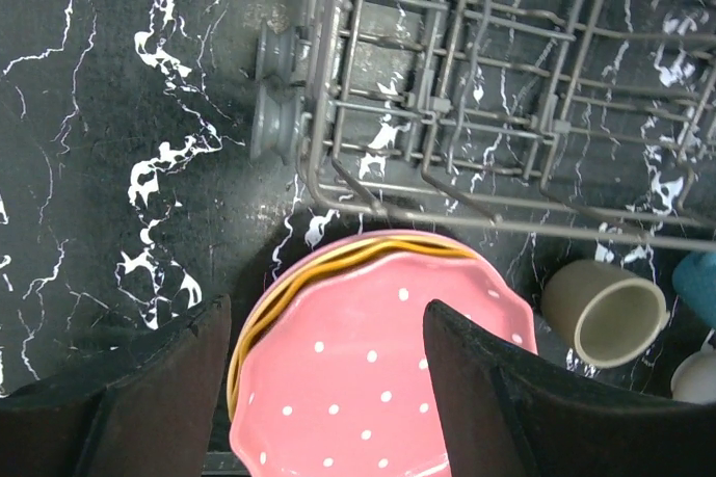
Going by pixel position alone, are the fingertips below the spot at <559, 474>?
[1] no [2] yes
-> 1
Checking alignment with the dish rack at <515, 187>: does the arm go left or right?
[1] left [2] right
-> 2
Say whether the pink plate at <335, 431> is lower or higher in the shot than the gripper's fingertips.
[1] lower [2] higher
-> 1
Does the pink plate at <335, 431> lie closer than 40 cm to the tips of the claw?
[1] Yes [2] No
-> 1
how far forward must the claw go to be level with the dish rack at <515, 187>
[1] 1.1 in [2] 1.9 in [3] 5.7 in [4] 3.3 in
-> 3
